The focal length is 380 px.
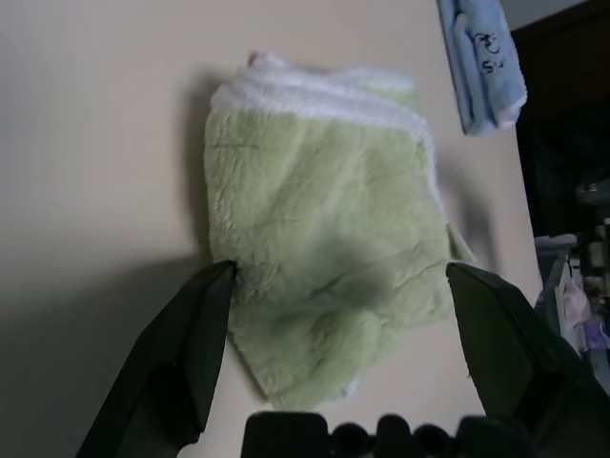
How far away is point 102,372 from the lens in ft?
0.331

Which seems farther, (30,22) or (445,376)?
(445,376)

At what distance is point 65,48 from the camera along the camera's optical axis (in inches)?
4.05

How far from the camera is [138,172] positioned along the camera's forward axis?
0.379ft

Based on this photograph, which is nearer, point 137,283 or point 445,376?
point 137,283

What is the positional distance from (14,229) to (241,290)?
63 mm

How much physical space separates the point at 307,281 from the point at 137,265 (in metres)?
0.055

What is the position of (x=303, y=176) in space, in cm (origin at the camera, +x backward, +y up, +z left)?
(-13.2, 2.1, 0.0)

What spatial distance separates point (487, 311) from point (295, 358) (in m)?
0.069

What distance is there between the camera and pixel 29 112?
0.094 metres

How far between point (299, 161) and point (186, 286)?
0.195 feet

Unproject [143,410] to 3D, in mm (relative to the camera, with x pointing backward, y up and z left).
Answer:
(-69, -32, 30)

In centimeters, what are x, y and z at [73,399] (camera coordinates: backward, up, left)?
(-9.5, -4.2, 5.9)

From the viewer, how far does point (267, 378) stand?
0.134 meters

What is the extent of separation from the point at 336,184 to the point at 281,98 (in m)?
0.036

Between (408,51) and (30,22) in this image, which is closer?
(30,22)

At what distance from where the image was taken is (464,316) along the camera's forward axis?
110mm

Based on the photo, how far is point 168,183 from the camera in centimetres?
12.3

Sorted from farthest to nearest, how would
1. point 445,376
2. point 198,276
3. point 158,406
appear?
point 445,376 → point 198,276 → point 158,406

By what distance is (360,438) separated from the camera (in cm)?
6.4

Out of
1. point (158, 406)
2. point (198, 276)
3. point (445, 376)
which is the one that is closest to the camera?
point (158, 406)

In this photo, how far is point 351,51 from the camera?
22.7cm

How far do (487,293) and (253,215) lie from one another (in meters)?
0.073
